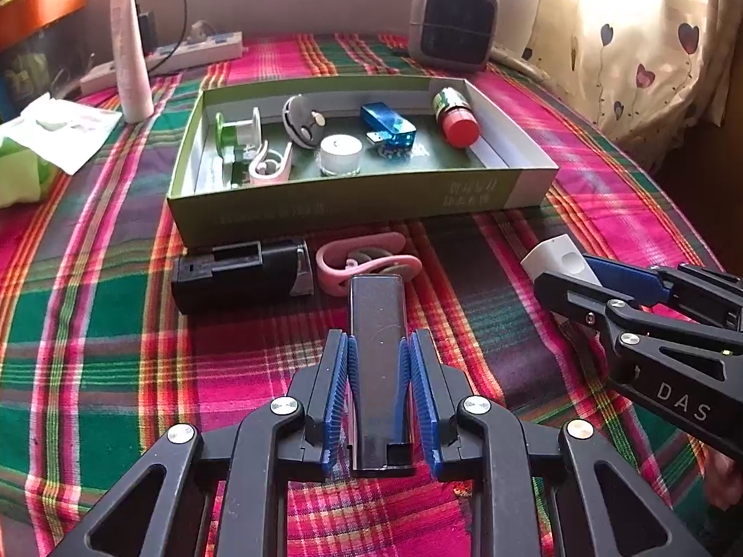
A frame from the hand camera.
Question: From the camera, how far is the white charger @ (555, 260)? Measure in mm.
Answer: Estimated at 154 mm.

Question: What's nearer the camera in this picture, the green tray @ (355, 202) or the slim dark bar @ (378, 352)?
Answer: The nearer one is the slim dark bar.

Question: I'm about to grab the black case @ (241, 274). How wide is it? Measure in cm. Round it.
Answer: The black case @ (241, 274): about 3 cm.

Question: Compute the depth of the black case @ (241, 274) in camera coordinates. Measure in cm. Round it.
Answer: I'd estimate 14 cm.

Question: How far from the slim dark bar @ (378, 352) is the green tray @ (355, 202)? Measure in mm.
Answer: That's roughly 89 mm.

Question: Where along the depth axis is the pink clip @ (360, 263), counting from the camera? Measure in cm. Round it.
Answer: Depth: 16 cm.

